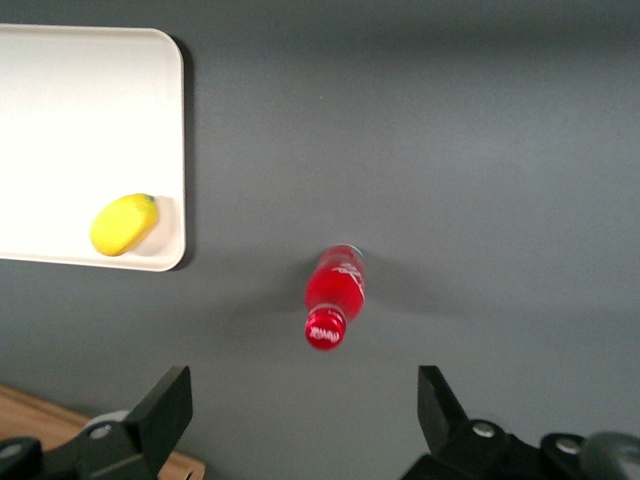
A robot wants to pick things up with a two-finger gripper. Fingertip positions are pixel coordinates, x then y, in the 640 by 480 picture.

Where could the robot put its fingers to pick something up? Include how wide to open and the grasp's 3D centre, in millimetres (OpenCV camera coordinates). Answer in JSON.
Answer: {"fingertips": [[297, 303], [363, 314]], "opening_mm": 51, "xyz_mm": [4, 52, 292]}

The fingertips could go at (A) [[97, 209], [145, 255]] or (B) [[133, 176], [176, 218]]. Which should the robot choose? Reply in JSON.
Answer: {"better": "A", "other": "slips"}

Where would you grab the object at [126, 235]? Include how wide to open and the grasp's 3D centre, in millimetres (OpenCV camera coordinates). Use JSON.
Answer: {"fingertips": [[109, 201], [151, 243]], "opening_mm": 68, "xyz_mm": [-223, -21, 440]}

